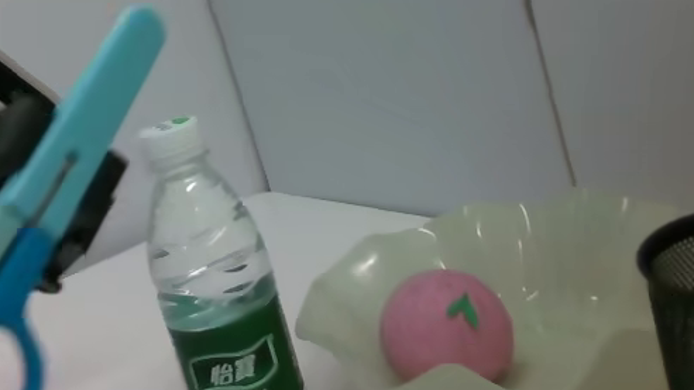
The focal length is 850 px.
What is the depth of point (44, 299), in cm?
78.5
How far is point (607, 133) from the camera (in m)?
0.550
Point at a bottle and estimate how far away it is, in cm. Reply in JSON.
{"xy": [212, 275], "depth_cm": 41.6}
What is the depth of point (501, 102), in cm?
61.7
